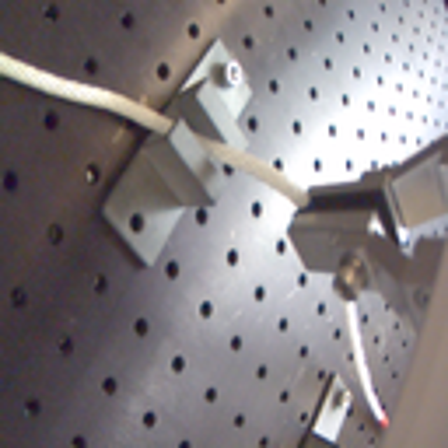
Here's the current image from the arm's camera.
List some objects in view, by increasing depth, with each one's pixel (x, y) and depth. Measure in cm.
- small metal bracket: [173, 173]; 14.9 cm
- small metal bracket: [334, 407]; 23.7 cm

